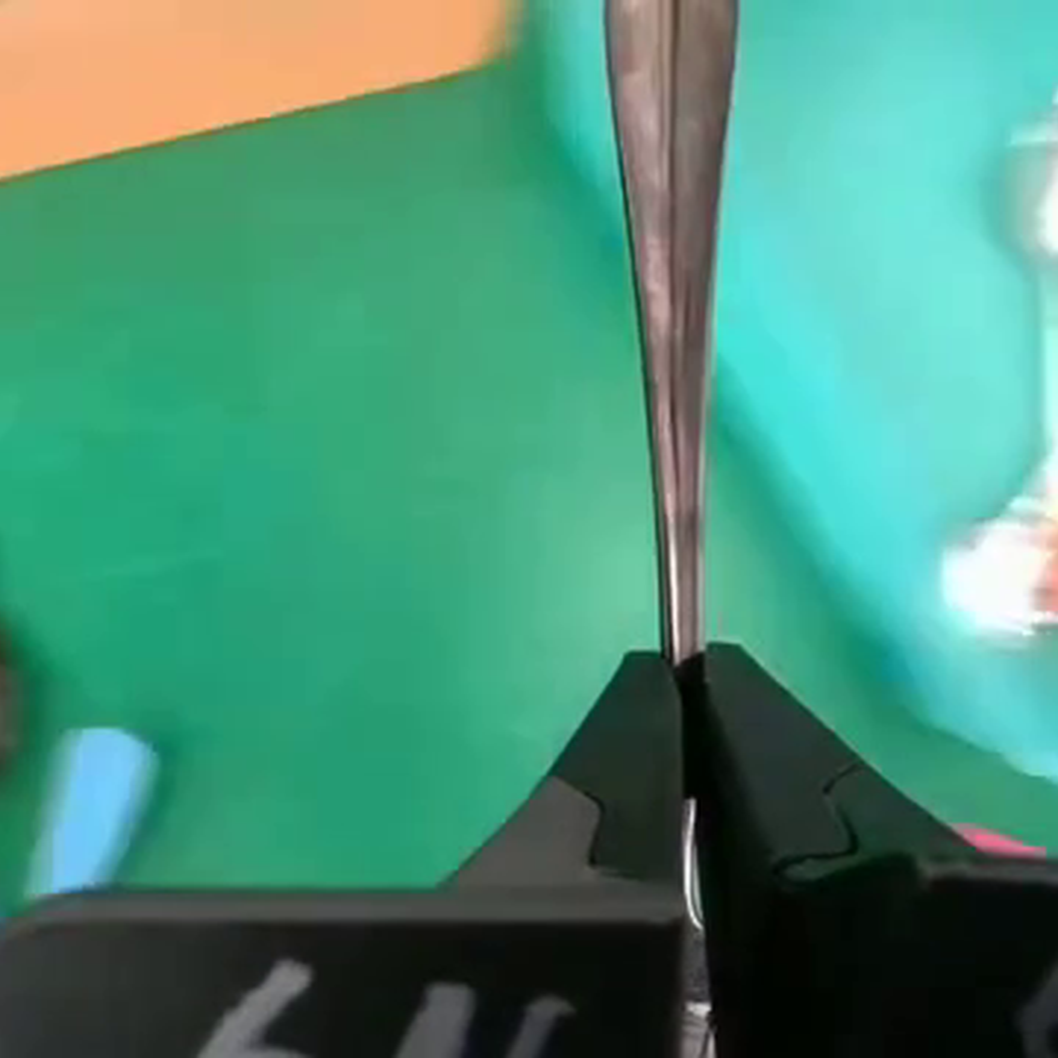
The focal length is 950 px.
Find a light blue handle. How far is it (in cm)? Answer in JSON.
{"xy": [104, 759], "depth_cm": 23.2}
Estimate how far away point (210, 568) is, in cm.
25.8
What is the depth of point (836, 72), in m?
0.307
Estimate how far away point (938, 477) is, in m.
0.291
